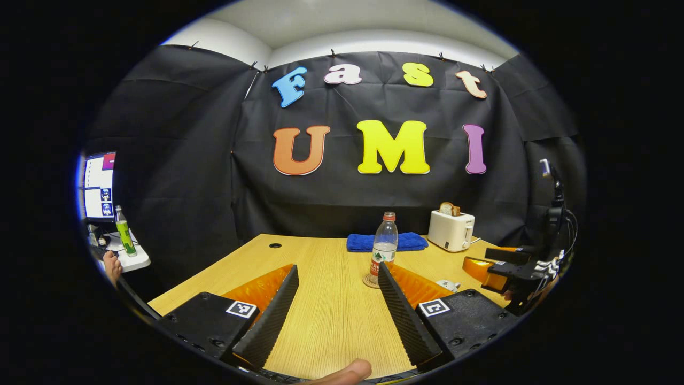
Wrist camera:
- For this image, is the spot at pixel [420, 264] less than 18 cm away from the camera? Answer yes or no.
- no
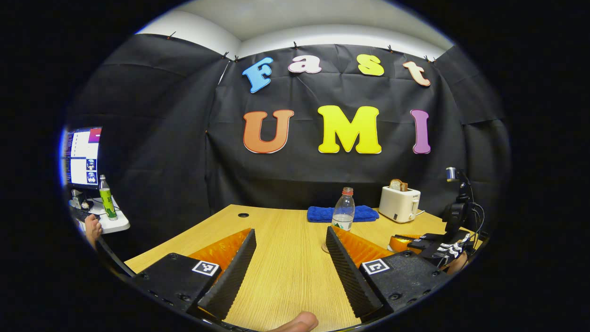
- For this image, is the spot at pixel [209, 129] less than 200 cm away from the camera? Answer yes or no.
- yes
